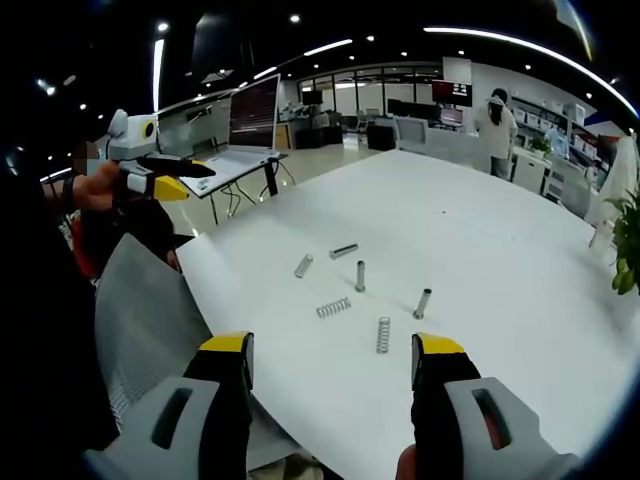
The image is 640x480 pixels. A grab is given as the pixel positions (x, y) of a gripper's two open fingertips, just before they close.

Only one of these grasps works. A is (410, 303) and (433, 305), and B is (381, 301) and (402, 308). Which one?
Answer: A

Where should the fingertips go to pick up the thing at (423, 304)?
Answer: [[407, 301], [436, 309]]

